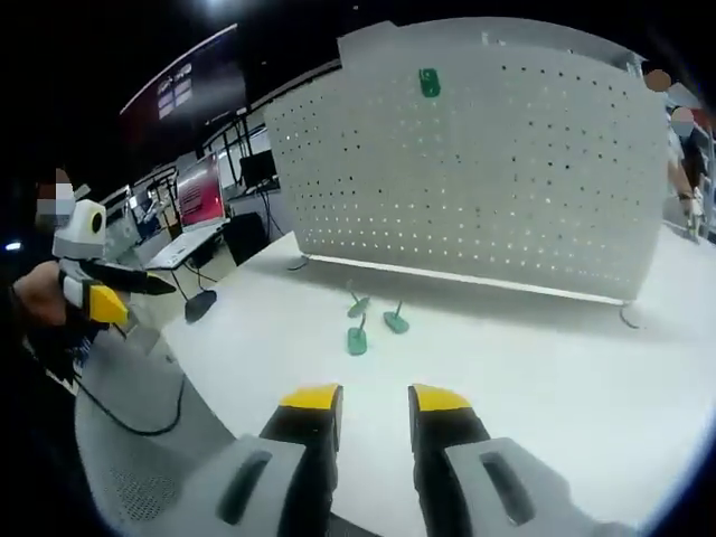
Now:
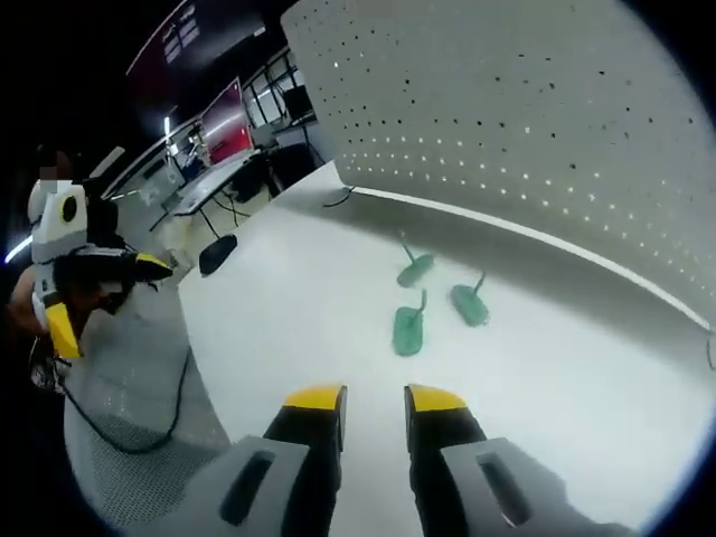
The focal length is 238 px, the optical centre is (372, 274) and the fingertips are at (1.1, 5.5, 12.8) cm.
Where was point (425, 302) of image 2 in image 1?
[364, 322]
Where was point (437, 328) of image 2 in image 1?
[376, 337]
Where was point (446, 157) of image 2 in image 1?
[392, 230]
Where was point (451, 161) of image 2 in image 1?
[395, 233]
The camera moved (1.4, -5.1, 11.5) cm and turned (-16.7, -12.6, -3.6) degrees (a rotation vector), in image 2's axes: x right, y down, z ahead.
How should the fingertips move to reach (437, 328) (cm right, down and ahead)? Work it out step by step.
Same point in image 1: (376, 337)
Lens distortion: small
With the camera's turn undone = (376, 337) rotated by (16.7, 12.6, 3.6) degrees = (427, 268)
Disparity in y = 268 − 328 = -60 px
Pixels from centre = 268 − 274 = -6 px
Depth = (focal length × move down − pixels from centre × move ahead) ÷ disparity = (238 × (-5.1) − (-6) × 11.5) ÷ (-60) = (-1213.8 − (-69)) ÷ (-60) = -1144.8 ÷ (-60) = 19.1 cm
Right of the camera ≈ 5.5 cm
Down from the camera ≈ 4.5 cm
From the fingertips = (right, down, depth) − fingertips = (5.5, 4.5, 19.1) − (1.1, 5.5, 12.8) = (4.4, -1.0, 6.3) cm
Would the fingertips close on that exact spot? no
